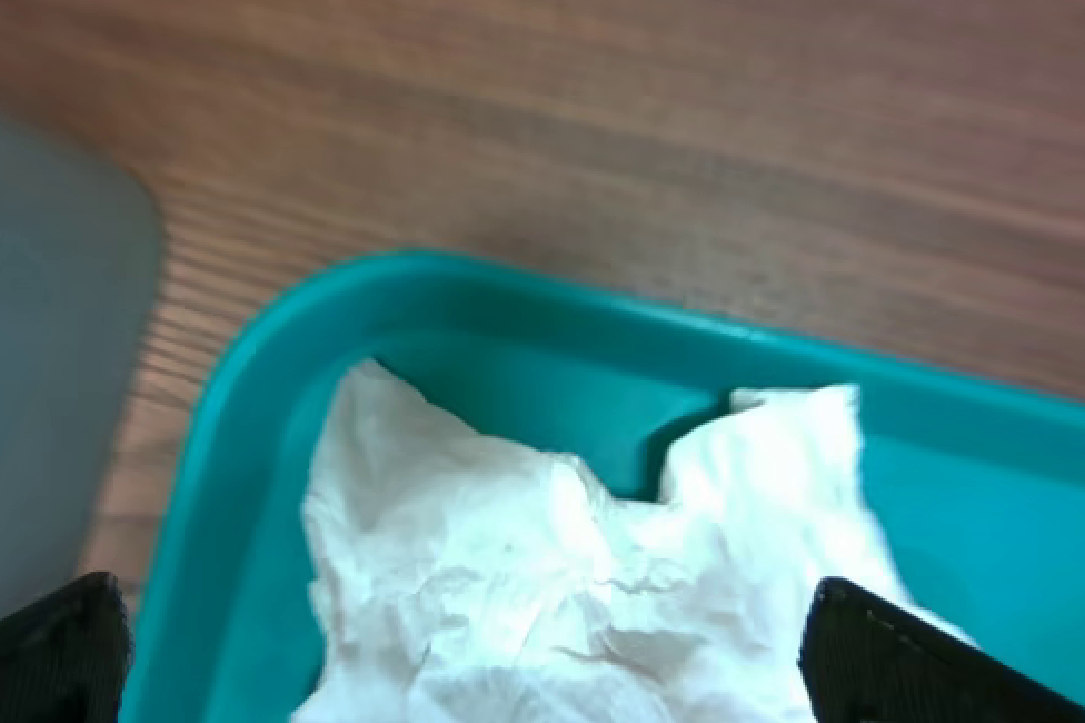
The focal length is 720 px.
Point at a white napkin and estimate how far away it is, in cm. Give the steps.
Location: (554, 619)
Opposite edges: (315, 557), (903, 587)
Apparent size = √((903 - 315)² + (587 - 557)²) = 589 px
Real size ≈ 11.5 cm
Distance from the camera = focal length · real size / apparent size = 720 · 11.5 / 589 = 14.1 cm
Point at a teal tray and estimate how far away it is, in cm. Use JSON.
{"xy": [1019, 479], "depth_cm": 15.3}
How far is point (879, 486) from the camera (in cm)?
15.5
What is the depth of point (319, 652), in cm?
15.9
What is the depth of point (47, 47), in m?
0.180
